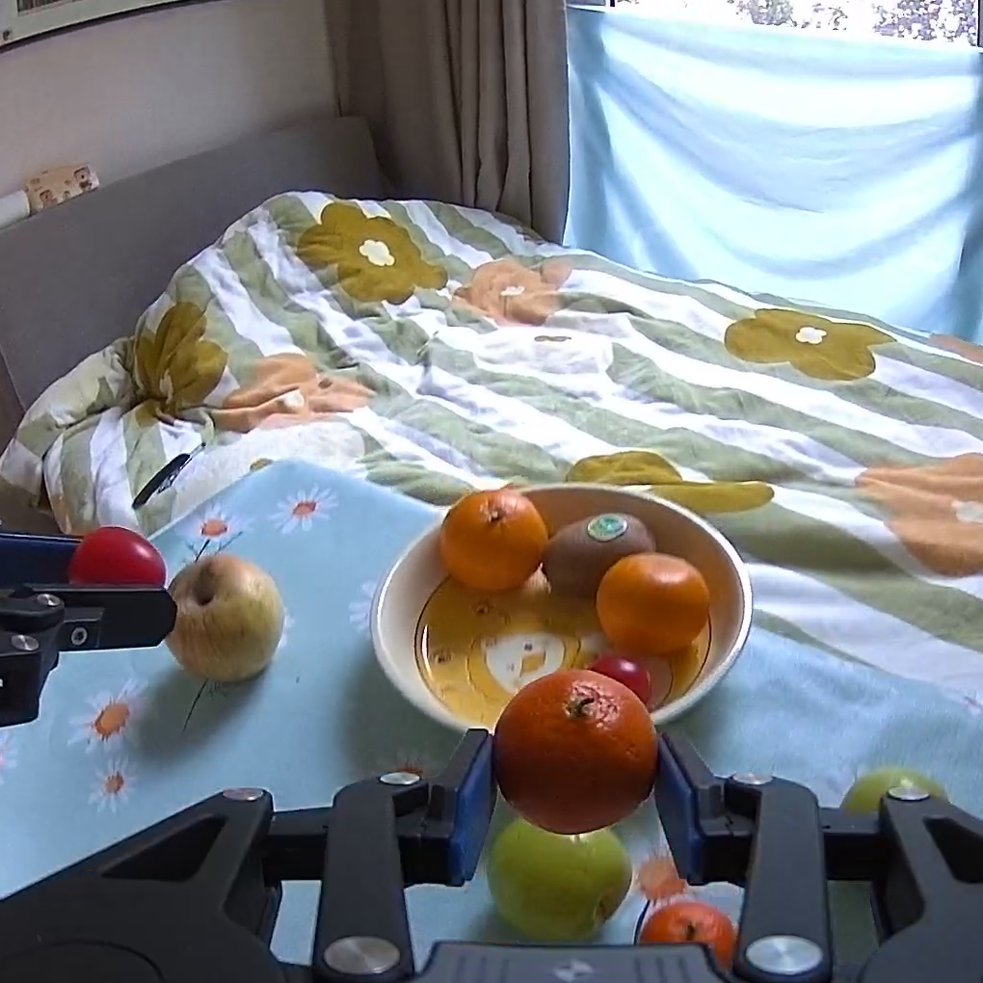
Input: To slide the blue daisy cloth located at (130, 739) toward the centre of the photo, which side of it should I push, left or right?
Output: Left.
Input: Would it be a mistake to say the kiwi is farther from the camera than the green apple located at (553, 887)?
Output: No.
